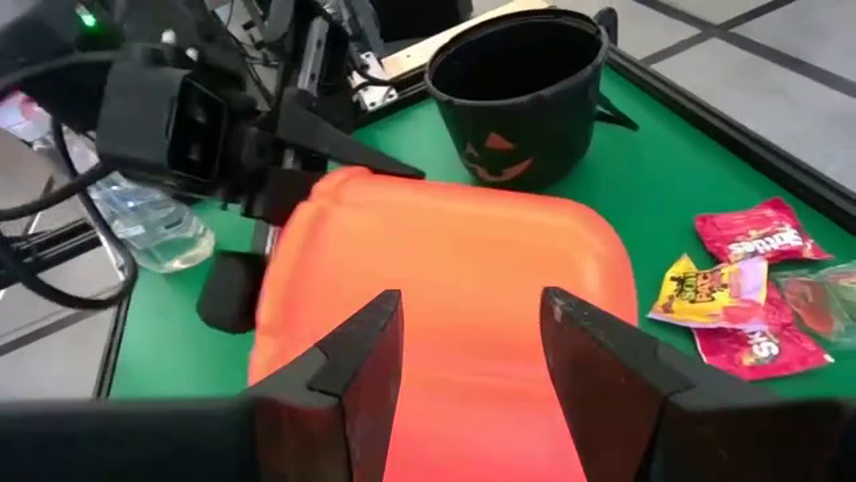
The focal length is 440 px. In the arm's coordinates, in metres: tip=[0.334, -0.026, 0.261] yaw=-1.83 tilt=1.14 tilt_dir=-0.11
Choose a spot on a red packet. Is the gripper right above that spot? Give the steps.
Red packet: pixel (773, 352)
Where the gripper would land: (503, 397)
Error right in the image ≈ 0.174 m
Error up in the image ≈ 0.094 m
Image right, in the arm's axes = (cos(yaw), sin(yaw)) = (cos(-1.83), sin(-1.83)) = (-0.256, -0.967)
Image up, in the arm's axes = (-sin(yaw), cos(yaw)) = (0.967, -0.256)
Move = error right × image right + error up × image up = 0.174 × (-0.256, -0.967) + 0.094 × (0.967, -0.256) = (0.046, -0.192) m
Goal = tip + move = (0.334, -0.026) + (0.046, -0.192) = (0.380, -0.218) m
Distance to move = √(0.046² + (-0.192)²) = 0.197 m
Lined up (within 0.02 m)? 0.197 ≥ 0.02, so no
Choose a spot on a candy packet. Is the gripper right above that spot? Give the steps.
Candy packet: pixel (712, 299)
Where the gripper would land: (503, 397)
Error right in the image ≈ 0.146 m
Error up in the image ≈ 0.133 m
Image right, in the arm's axes = (cos(yaw), sin(yaw)) = (cos(-1.83), sin(-1.83)) = (-0.256, -0.967)
Image up, in the arm's axes = (-sin(yaw), cos(yaw)) = (0.967, -0.256)
Move = error right × image right + error up × image up = 0.146 × (-0.256, -0.967) + 0.133 × (0.967, -0.256) = (0.091, -0.175) m
Goal = tip + move = (0.334, -0.026) + (0.091, -0.175) = (0.425, -0.201) m
Distance to move = √(0.091² + (-0.175)²) = 0.197 m
Lined up (within 0.02 m)? 0.197 ≥ 0.02, so no
